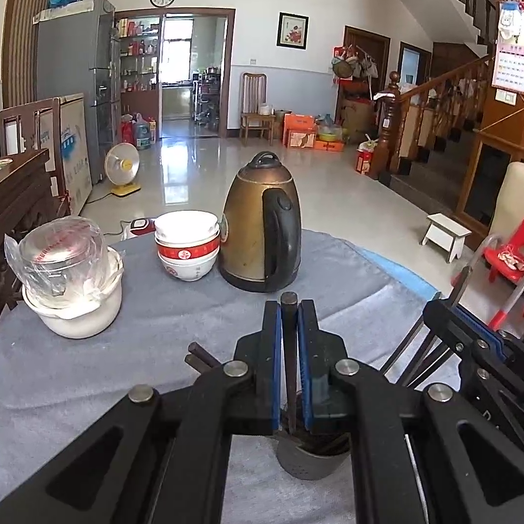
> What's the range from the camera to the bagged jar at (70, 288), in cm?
about 33.1 cm
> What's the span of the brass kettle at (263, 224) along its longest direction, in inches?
about 9.5 in
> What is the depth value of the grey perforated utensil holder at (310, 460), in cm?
about 21.2 cm
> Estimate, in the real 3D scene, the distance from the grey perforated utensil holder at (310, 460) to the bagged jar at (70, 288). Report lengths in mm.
about 358 mm
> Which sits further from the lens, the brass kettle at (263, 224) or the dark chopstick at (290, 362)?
the brass kettle
